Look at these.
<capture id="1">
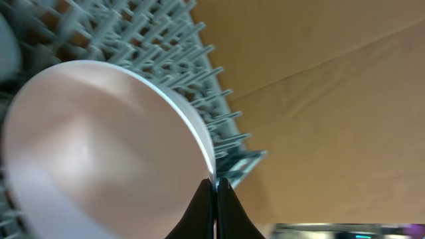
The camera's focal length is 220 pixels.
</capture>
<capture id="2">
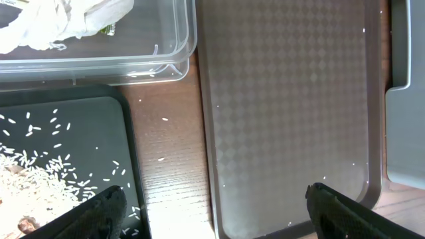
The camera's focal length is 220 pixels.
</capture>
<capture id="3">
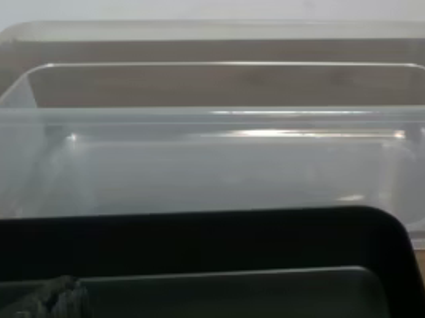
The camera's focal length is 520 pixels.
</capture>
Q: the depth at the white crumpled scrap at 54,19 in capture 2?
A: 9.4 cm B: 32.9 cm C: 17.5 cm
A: C
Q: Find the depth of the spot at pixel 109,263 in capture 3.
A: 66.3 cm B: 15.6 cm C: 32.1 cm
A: C
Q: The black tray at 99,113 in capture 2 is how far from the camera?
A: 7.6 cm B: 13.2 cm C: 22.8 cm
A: C
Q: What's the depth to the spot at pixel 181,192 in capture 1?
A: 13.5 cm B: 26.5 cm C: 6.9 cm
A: A
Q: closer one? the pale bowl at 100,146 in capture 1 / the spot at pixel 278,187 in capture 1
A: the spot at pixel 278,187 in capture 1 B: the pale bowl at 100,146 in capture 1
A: B
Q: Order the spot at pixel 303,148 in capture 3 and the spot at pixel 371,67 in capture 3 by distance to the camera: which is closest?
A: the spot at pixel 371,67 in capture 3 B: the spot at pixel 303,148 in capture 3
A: B
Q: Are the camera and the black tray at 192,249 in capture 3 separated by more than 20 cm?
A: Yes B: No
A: A
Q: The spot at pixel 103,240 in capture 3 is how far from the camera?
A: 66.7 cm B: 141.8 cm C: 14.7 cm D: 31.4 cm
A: D
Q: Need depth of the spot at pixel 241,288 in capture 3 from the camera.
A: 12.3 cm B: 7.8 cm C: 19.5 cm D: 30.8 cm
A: D
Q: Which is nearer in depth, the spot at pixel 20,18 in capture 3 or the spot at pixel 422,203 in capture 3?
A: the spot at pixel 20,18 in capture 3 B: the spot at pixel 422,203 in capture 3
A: B
